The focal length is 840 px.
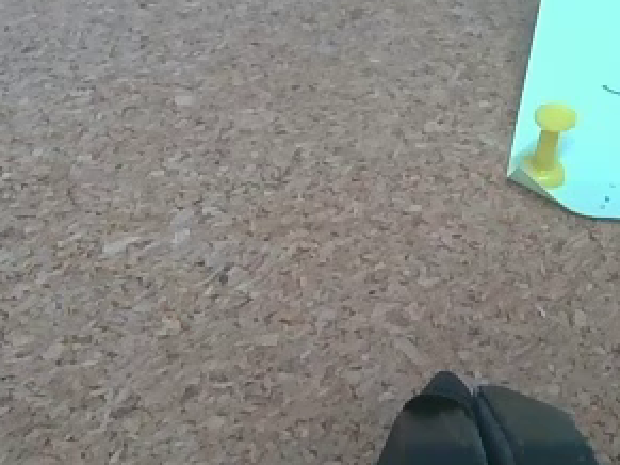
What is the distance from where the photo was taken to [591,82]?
0.490 feet

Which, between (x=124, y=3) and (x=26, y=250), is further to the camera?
(x=124, y=3)

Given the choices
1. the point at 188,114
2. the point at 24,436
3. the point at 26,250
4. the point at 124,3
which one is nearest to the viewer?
the point at 24,436

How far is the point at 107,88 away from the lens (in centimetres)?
15.4

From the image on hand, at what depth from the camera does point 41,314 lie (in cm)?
11.7

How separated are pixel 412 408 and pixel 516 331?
3.0cm

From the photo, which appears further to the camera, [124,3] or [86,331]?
[124,3]

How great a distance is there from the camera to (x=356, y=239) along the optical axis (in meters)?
0.127

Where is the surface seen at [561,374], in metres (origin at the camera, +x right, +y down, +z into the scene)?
(0.034, 0.019, 0.109)

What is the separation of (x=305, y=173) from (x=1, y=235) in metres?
0.046

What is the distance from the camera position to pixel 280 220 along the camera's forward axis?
130 mm

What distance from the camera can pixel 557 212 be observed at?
0.132m

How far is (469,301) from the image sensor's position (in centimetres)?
11.8

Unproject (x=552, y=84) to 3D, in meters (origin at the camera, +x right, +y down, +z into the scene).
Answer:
(0.044, -0.027, 0.152)

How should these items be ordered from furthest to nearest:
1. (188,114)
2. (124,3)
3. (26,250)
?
(124,3) > (188,114) > (26,250)

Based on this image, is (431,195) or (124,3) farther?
(124,3)

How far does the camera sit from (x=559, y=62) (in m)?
0.152

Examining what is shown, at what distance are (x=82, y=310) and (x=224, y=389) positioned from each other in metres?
0.024

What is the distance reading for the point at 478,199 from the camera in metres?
0.134

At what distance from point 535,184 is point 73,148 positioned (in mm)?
74

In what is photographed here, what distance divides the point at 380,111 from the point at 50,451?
0.080m

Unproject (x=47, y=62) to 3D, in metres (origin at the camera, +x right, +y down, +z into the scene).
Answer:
(-0.046, -0.029, 0.160)
